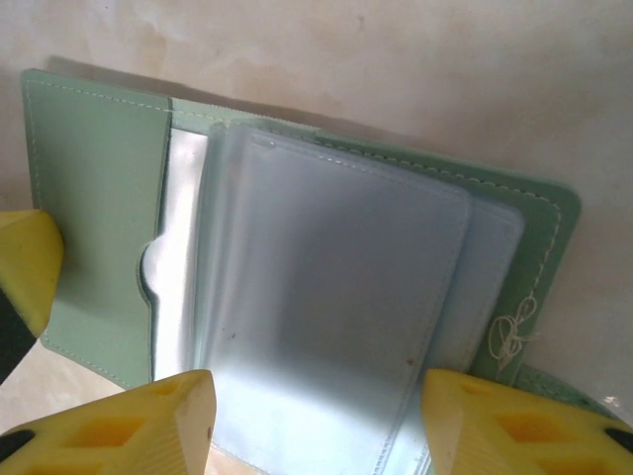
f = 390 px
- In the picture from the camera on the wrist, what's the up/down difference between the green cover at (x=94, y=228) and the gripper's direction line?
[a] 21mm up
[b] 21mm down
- [a]
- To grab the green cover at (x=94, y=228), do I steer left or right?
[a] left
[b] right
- [a]
